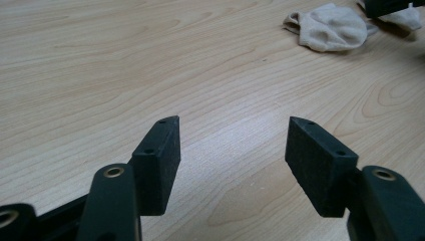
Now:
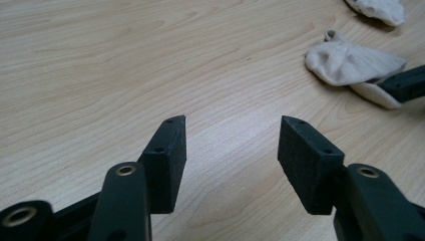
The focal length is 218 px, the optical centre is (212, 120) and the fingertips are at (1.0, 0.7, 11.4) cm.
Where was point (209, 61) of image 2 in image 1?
[226, 61]
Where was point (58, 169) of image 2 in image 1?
[79, 163]
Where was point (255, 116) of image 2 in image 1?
[272, 117]
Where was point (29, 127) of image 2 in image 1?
[50, 120]
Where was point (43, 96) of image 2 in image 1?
[63, 91]
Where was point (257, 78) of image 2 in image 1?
[273, 80]
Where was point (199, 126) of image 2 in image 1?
[217, 125]
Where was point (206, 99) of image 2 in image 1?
[224, 99]
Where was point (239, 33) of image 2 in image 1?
[254, 34]
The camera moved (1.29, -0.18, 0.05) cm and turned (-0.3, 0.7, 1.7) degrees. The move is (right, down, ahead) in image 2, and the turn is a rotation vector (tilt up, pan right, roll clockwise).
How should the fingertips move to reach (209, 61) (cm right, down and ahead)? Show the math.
In image 1: (226, 61)
Lens distortion: small, but there's too little parallax to triangulate reliably
Estimated depth: about 23.4 cm
Right of the camera = (x - centre x) * depth / focal length = (209 - 212) * 23.4 / 218 = -0.3 cm
Down from the camera = (y - centre y) * depth / focal length = (61 - 120) * 23.4 / 218 = -6.3 cm
Offset = (right, down, depth) - fingertips = (-0.3, -6.3, 23.4) - (1.0, 0.7, 11.4) = (-1.3, -7.0, 12.0) cm
Is that point where the fingertips would close? no
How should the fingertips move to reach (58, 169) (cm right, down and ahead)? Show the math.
In image 1: (79, 163)
Lens distortion: small
With the camera's turn undone = (79, 163) rotated by (0.3, -0.7, -1.7) degrees = (77, 166)
Parallax in x = 77 - 58 = 19 px
Pixels from centre = 77 - 212 = -135 px
Depth = (focal length * move right - pixels from centre * move ahead) / parallax = (218 * 1.29 - (-135) * 0.05) / 19 = (281.22 - (-6.75)) / 19 = 287.97 / 19 = 15.2 cm
Right of the camera = (x - centre x) * depth / focal length = (58 - 212) * 15.2 / 218 = -10.7 cm
Down from the camera = (y - centre y) * depth / focal length = (169 - 120) * 15.2 / 218 = 3.4 cm
Offset = (right, down, depth) - fingertips = (-10.7, 3.4, 15.2) - (1.0, 0.7, 11.4) = (-11.7, 2.7, 3.8) cm
Is that point where the fingertips would close? no
